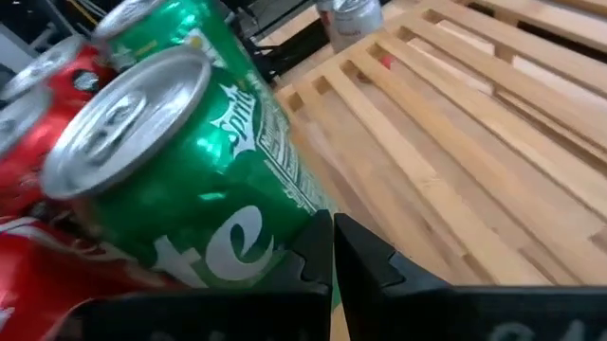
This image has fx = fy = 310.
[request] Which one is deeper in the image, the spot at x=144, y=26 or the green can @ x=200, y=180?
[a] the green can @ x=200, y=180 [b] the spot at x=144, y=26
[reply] [b]
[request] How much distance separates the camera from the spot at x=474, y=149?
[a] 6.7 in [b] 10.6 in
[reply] [a]
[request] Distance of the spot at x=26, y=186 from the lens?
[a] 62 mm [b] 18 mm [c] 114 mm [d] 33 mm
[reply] [c]
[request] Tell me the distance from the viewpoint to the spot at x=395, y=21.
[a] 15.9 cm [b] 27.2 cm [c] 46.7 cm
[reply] [b]
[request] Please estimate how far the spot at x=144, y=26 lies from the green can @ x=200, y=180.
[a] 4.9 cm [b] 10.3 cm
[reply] [b]
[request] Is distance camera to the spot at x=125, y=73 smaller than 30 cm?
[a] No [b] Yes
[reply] [b]
